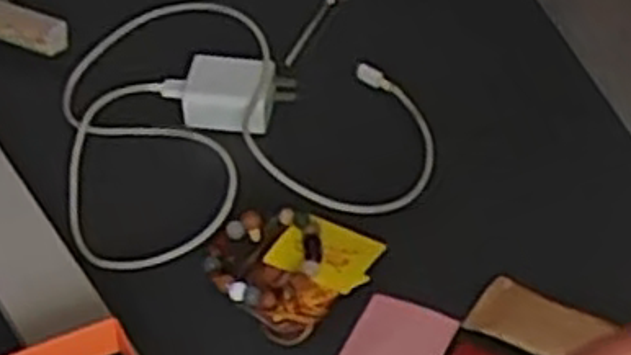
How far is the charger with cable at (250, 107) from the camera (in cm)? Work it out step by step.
Edges: (71, 143), (435, 143)
Physical size ~ 22.7 cm
Apparent size = 435 - 71 = 364 px
Focal length ~ 1050 px
Distance = focal length * physical size / apparent size = 1050 * 22.7 / 364 = 65.5 cm
